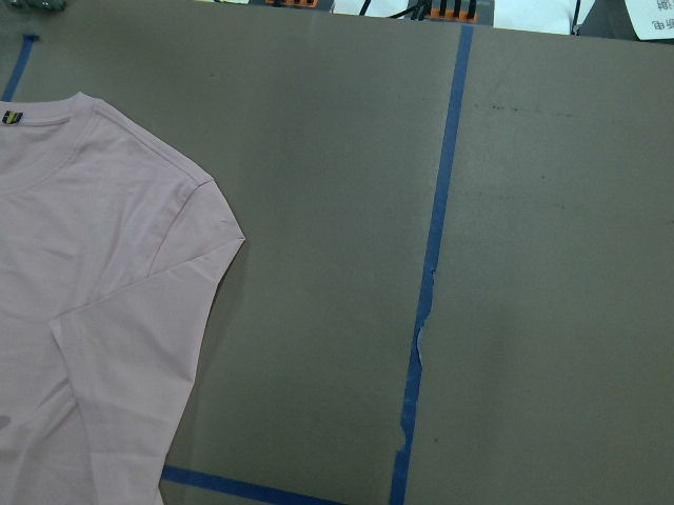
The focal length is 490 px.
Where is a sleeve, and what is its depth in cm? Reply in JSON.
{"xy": [130, 344], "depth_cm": 37.4}
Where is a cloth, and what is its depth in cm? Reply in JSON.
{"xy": [122, 237], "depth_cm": 39.9}
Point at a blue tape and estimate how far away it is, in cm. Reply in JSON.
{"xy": [408, 420], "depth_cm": 34.4}
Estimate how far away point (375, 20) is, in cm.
43.7
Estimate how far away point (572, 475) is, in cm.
32.7
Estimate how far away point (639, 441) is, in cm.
32.9
